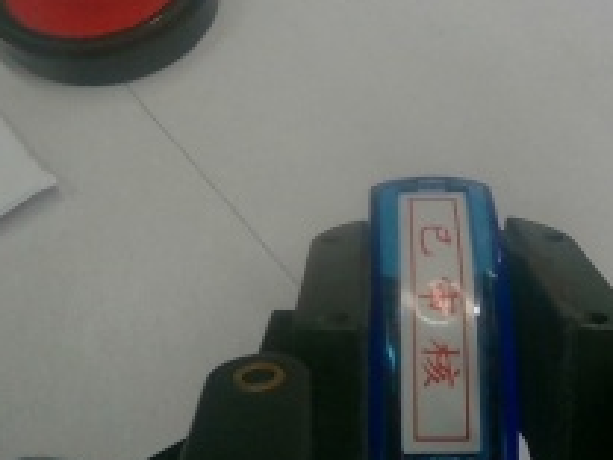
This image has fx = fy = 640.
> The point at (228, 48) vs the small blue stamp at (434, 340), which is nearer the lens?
The small blue stamp at (434, 340).
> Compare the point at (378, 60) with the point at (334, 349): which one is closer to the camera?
The point at (334, 349).
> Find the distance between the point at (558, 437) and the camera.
About 7.3cm.
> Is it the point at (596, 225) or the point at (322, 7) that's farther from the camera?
The point at (322, 7).
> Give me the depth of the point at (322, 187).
About 17.4cm.
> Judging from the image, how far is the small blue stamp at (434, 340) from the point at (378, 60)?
About 13.0cm.
